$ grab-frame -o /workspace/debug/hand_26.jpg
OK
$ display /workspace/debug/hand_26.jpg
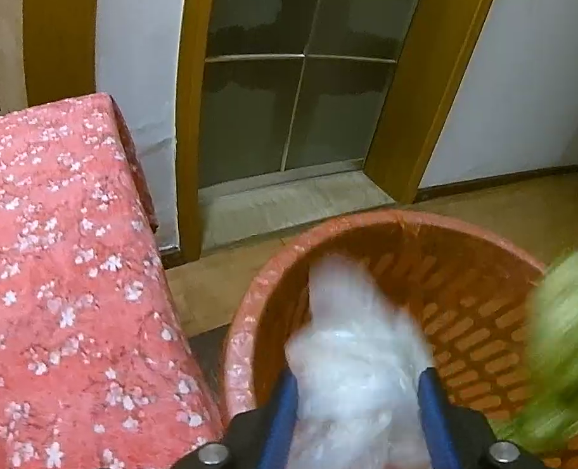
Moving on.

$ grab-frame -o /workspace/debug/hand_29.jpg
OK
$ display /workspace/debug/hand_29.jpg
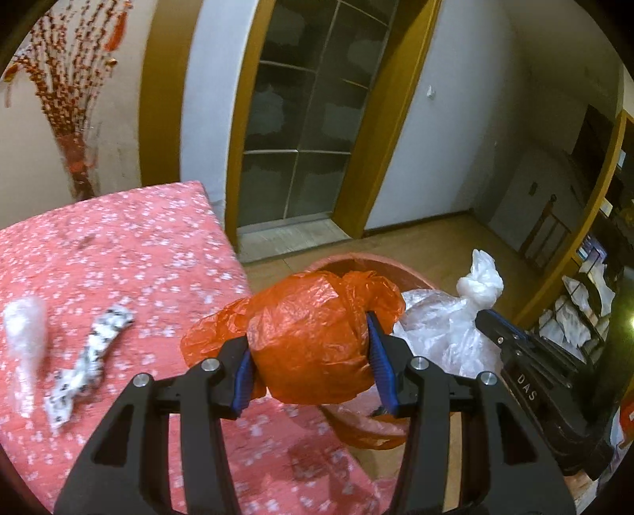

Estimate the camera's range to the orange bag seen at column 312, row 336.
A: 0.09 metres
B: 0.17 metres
A
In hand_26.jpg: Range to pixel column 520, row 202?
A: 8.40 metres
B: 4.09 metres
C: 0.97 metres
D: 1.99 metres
D
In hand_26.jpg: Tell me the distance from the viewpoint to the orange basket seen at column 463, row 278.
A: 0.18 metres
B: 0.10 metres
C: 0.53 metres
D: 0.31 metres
D
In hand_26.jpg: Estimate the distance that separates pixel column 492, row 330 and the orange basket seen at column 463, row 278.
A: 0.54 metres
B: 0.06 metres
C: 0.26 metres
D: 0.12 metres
B
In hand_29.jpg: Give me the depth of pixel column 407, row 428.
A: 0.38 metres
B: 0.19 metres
B
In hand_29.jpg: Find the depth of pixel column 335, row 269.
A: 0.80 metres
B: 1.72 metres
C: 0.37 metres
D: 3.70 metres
C
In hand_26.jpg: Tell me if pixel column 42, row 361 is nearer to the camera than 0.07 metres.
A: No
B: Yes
A
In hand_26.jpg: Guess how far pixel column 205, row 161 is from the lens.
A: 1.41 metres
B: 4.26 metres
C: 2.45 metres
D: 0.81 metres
A
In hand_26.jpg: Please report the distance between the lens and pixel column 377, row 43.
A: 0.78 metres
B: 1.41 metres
B
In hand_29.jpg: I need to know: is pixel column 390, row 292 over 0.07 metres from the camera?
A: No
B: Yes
B
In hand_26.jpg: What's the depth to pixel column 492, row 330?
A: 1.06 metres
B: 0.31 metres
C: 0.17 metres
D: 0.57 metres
B
